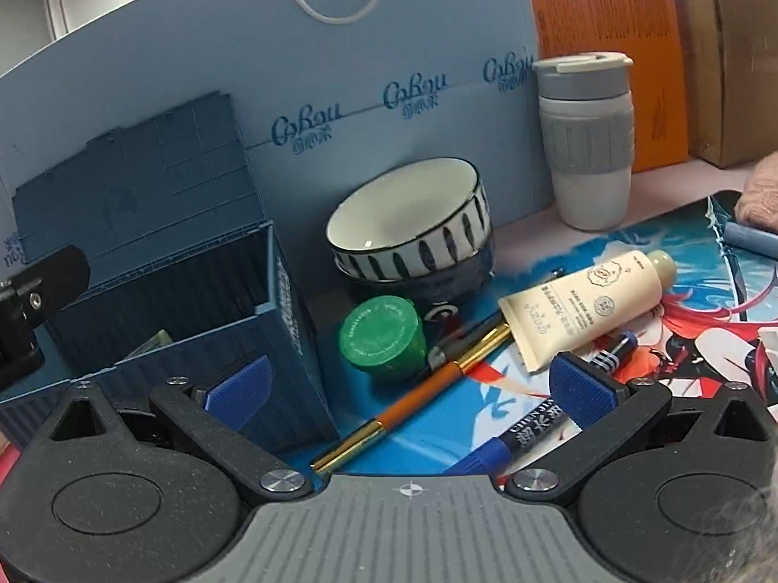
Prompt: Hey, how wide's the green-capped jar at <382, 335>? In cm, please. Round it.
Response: ~5 centimetres.

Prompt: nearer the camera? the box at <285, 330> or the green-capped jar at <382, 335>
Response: The box.

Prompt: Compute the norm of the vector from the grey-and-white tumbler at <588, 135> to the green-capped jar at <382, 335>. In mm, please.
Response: ~214 millimetres.

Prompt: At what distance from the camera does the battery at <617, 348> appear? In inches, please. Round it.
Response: ~8 inches.

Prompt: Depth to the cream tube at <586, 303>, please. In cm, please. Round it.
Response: ~24 centimetres.

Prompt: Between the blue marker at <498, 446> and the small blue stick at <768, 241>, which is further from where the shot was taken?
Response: The small blue stick.

